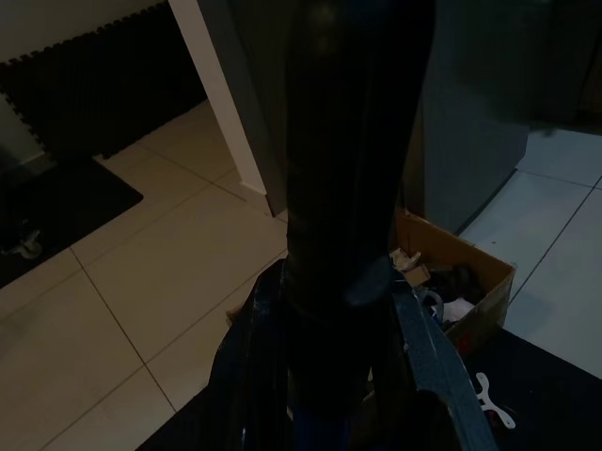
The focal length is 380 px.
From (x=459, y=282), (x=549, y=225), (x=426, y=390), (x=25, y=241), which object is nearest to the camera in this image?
(x=426, y=390)

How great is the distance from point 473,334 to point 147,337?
771mm

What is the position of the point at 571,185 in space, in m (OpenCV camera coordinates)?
(0.753, -0.114, 1.024)

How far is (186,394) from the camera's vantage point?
817 mm

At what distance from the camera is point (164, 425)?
77.7 centimetres

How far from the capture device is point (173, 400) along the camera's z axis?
0.811 metres

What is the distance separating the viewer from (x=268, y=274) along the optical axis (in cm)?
8.7

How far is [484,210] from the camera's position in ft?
3.368

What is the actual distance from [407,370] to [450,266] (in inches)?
30.84

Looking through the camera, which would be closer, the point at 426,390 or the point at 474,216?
the point at 426,390

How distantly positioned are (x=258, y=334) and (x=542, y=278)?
37.24 inches

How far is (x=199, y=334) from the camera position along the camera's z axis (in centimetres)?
92.0

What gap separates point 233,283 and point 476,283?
0.614 metres

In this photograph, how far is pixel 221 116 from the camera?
109.8 centimetres

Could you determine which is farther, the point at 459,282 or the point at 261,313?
the point at 459,282

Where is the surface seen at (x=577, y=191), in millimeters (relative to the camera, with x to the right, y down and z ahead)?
(754, -96, 1005)

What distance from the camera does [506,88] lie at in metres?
0.866

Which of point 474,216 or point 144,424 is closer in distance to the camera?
point 144,424

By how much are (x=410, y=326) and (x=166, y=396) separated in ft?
2.939

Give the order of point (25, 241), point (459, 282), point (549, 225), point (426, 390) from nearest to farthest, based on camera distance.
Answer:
point (426, 390)
point (459, 282)
point (549, 225)
point (25, 241)

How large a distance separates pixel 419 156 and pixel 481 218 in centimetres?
39.4

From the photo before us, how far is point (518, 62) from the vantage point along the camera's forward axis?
2.837 ft

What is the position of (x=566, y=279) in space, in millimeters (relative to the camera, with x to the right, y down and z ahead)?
(590, 119, 817)
